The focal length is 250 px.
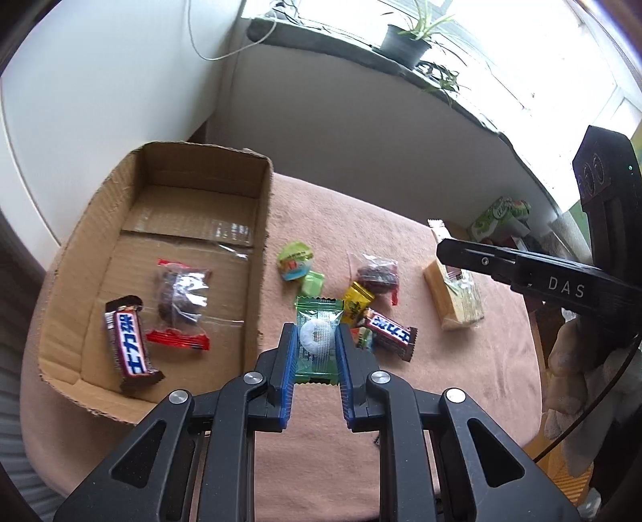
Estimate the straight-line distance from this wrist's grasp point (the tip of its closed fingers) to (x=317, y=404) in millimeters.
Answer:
110

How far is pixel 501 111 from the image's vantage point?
105.2 cm

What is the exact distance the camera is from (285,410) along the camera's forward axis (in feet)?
0.231

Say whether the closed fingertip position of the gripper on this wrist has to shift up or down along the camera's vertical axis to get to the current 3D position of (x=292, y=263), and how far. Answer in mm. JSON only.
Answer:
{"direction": "up", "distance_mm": 39}

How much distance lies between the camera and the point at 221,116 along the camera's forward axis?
0.623 metres

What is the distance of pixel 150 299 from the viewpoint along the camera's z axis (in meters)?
0.186

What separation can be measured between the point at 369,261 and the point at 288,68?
0.590 meters

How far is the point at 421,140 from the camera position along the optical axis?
0.662 meters

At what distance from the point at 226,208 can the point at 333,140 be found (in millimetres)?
559

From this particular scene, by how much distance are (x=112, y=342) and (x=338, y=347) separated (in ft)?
0.571

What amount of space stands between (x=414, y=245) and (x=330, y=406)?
0.268 meters

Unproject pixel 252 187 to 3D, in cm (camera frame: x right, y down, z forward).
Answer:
(-7.6, -9.5, 27.6)

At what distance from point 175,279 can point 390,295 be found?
0.779ft

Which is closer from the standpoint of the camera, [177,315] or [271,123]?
[177,315]

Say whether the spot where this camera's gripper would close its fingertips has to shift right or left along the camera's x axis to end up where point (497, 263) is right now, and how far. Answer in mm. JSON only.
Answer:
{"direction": "right", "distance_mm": 95}

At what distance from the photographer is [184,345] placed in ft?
0.551

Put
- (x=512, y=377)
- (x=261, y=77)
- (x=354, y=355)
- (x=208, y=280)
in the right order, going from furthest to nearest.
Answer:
(x=261, y=77) → (x=512, y=377) → (x=208, y=280) → (x=354, y=355)

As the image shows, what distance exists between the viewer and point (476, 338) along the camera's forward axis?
31.3cm

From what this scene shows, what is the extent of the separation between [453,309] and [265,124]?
70.0 cm

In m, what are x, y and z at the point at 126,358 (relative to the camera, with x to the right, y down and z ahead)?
(-0.142, 0.068, 0.134)

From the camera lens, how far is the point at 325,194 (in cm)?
34.3

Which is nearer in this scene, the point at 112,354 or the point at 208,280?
the point at 112,354

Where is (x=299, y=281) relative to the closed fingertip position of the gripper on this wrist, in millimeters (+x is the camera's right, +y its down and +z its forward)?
(-18, -20, 128)

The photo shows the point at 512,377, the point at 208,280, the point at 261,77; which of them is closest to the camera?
the point at 208,280

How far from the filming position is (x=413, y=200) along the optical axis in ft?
2.896

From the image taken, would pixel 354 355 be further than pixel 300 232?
No

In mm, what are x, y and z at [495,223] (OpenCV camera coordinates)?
(745, -182, 819)
